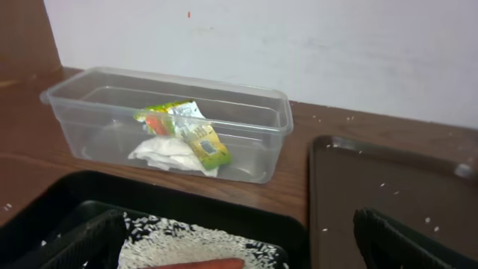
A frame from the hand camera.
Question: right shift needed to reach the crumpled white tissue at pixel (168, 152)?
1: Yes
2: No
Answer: 2: No

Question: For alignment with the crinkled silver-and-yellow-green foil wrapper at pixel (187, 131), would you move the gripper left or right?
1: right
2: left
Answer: 2: left

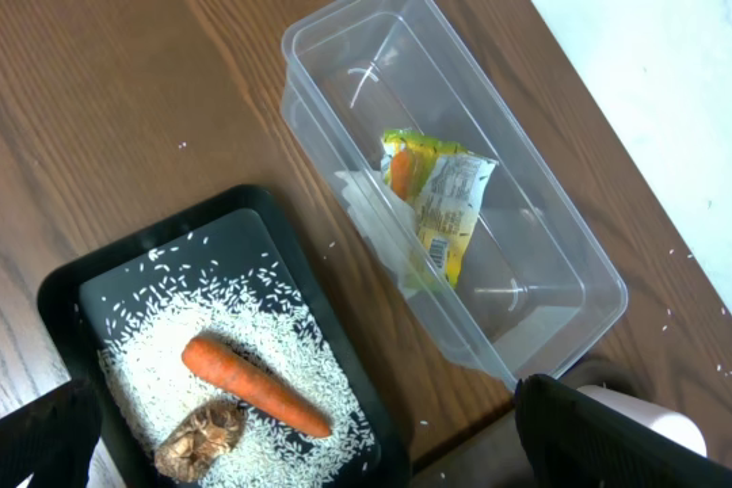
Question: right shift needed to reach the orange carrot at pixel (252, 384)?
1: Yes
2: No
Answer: 2: No

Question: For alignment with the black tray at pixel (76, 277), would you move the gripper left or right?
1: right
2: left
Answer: 2: left

